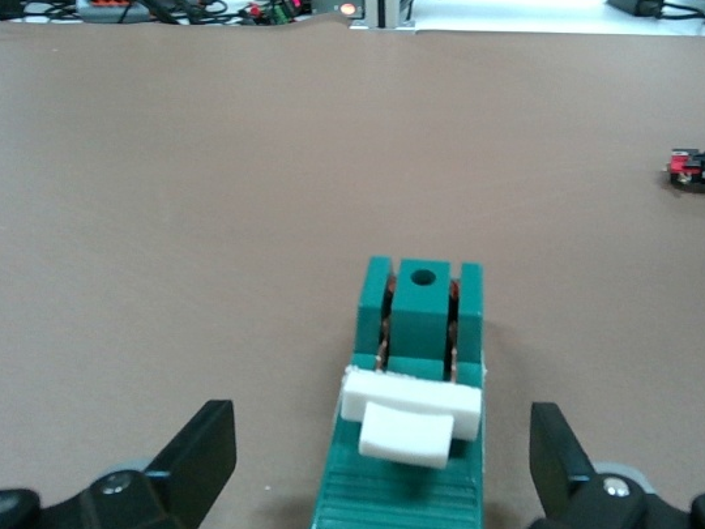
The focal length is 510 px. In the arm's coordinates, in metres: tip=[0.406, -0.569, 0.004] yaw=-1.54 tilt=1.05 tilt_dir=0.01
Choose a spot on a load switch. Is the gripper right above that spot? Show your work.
Load switch: pixel (418, 324)
Spot straight below the gripper: (382, 430)
Offset right in the picture ≈ 0.012 m
Offset up in the picture ≈ 0.018 m
Picture right, in the arm's axes = (cos(yaw), sin(yaw)) = (cos(-1.54), sin(-1.54)) = (0.031, -1.000)
Picture up, in the arm's axes = (-sin(yaw), cos(yaw)) = (1.000, 0.031)
Move = offset right · picture right + offset up · picture up = 0.012 · (0.031, -1.000) + 0.018 · (1.000, 0.031) = (0.018, -0.011) m
Goal = tip + move = (0.406, -0.569) + (0.018, -0.011) = (0.424, -0.580) m
Distance to move = √(0.018² + (-0.011)²) = 0.021 m
Lined up (within 0.02 m)? 0.021 ≥ 0.02, so no
